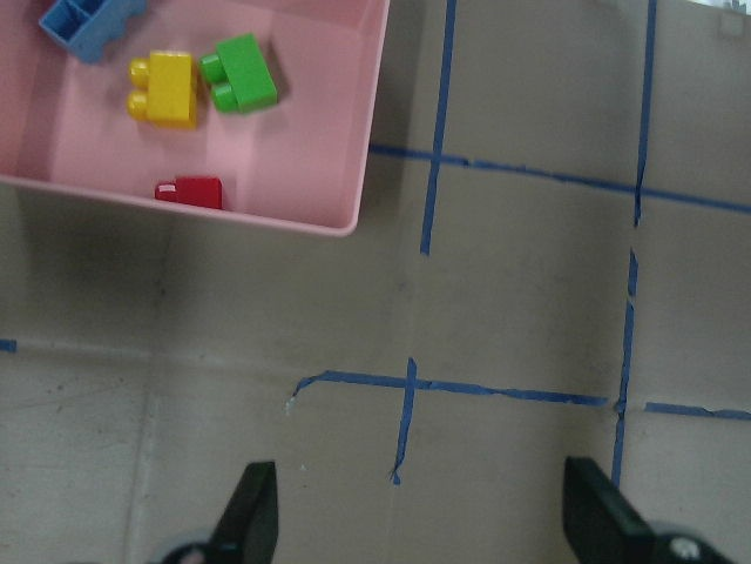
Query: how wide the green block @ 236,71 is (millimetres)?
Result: 55mm
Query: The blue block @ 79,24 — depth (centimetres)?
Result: 48.5cm
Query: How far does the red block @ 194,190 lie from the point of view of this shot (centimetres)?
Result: 51.0cm
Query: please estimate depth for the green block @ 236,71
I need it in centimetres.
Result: 50.5cm
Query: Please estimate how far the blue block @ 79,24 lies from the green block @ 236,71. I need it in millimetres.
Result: 142mm
